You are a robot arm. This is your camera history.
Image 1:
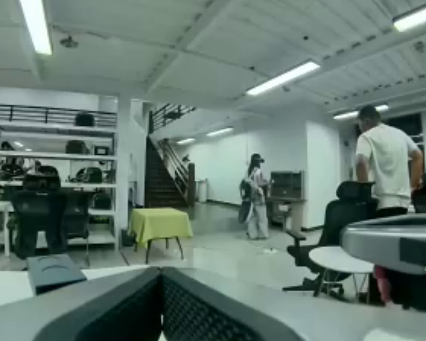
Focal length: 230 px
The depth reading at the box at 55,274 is 0.5 meters.
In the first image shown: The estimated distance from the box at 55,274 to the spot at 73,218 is 2.1 meters.
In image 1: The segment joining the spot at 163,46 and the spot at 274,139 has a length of 3.6 meters.
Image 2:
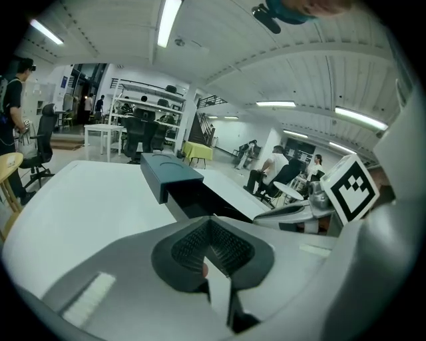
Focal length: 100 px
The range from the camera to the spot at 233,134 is 5.6 meters.
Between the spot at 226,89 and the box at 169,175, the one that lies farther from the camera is the spot at 226,89.
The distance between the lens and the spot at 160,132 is 2.0 meters.
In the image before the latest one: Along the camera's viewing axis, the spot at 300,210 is 4.9 meters out.
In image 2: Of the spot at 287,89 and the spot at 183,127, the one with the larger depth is the spot at 183,127.
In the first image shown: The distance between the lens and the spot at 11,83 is 2.6 meters.
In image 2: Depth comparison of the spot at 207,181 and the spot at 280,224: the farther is the spot at 207,181.
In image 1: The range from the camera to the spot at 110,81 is 3.5 meters.
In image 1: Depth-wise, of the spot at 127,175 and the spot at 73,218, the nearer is the spot at 73,218.
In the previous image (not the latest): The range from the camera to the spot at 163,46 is 2.5 meters.
